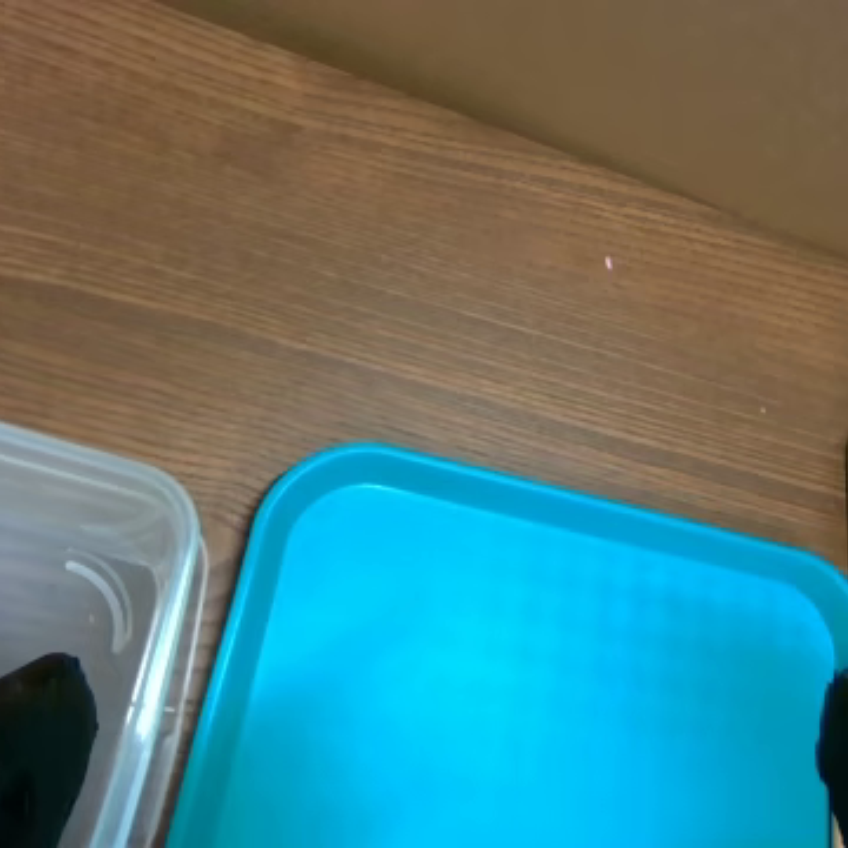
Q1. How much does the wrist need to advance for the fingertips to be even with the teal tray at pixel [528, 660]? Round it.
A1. Around 7 inches forward.

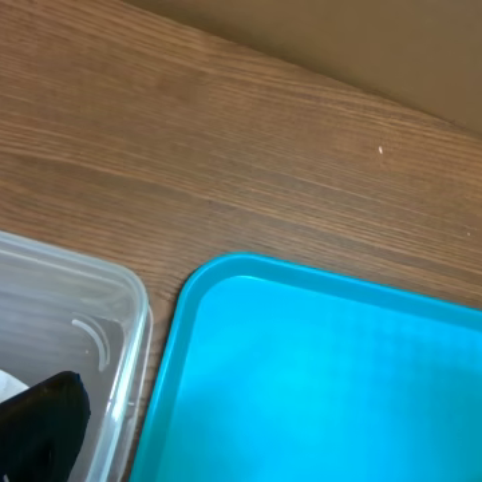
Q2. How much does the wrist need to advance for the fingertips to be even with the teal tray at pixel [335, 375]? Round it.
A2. Around 7 inches forward.

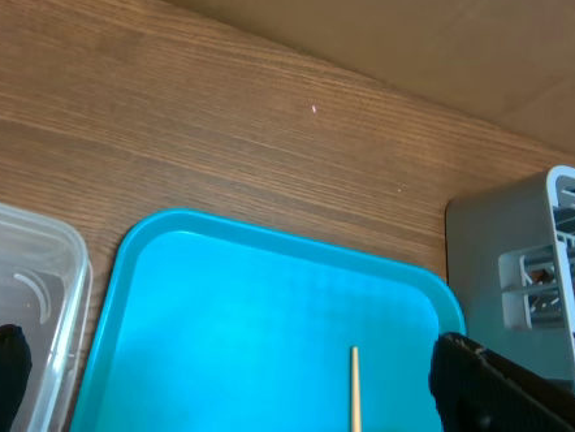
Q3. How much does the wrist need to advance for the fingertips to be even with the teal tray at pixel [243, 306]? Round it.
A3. Around 7 inches forward.

